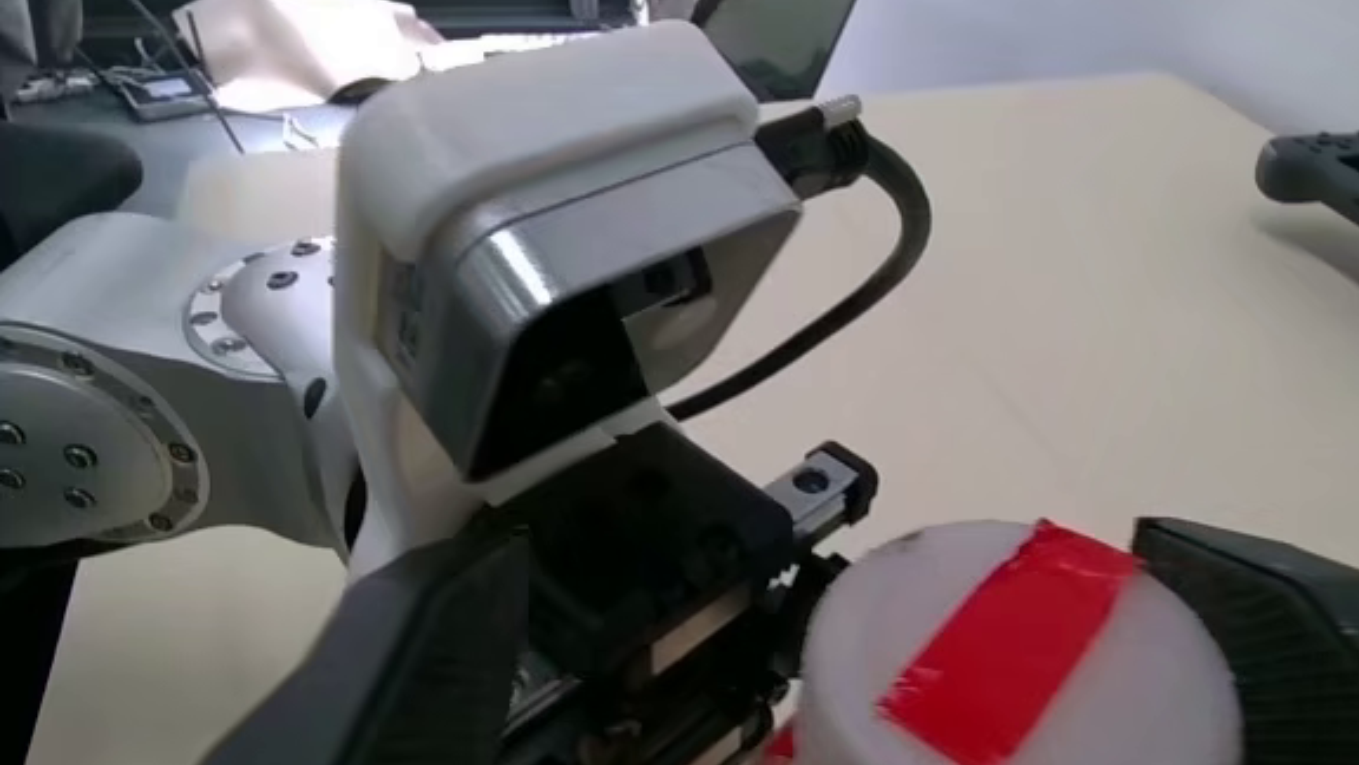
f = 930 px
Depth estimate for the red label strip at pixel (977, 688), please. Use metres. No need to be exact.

0.08 meters

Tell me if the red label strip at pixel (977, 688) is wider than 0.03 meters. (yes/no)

no

